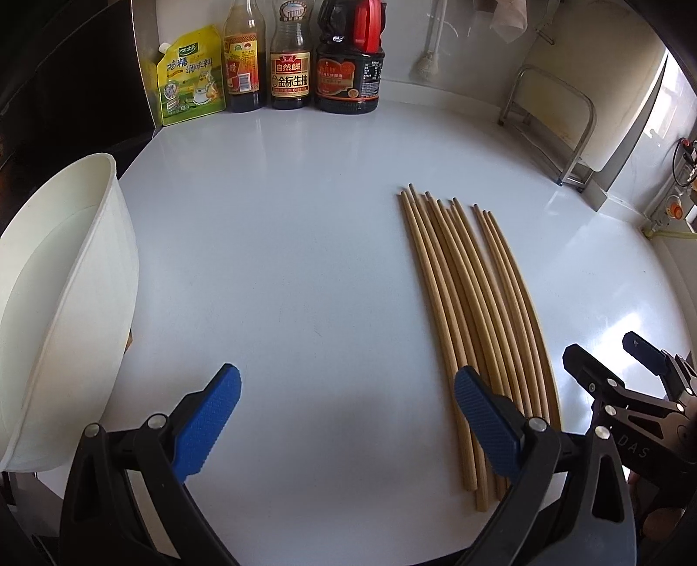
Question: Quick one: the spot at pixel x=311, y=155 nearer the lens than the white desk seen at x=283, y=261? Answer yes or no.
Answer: No.

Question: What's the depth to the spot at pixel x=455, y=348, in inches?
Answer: Close to 6.1 inches.

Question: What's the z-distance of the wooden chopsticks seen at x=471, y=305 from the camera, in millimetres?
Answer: Roughly 168 millimetres from the viewpoint.

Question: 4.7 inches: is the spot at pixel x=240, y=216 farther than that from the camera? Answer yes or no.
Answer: Yes.

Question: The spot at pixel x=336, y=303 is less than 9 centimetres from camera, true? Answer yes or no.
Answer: No.

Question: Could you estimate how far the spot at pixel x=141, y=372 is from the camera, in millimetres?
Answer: 130 millimetres.

